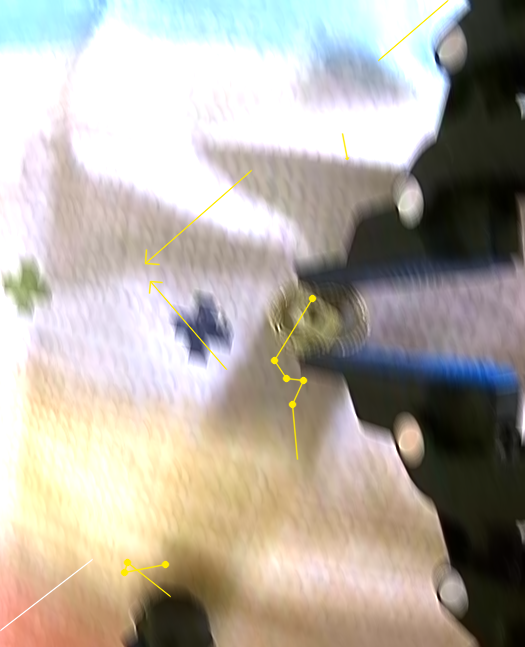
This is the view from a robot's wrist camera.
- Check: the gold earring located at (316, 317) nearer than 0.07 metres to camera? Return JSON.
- {"result": false}
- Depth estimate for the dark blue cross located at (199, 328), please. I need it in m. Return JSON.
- {"result_m": 0.134}
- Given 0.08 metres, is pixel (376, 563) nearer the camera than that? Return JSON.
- {"result": false}
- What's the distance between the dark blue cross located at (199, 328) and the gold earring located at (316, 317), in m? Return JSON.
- {"result_m": 0.032}
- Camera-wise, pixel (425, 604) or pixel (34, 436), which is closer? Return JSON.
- {"result": "pixel (425, 604)"}
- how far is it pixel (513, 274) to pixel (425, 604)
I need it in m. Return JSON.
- {"result_m": 0.095}
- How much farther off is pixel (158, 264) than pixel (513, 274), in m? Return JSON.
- {"result_m": 0.021}
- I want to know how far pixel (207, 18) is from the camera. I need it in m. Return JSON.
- {"result_m": 0.127}
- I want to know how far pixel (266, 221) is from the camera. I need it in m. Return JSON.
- {"result_m": 0.128}
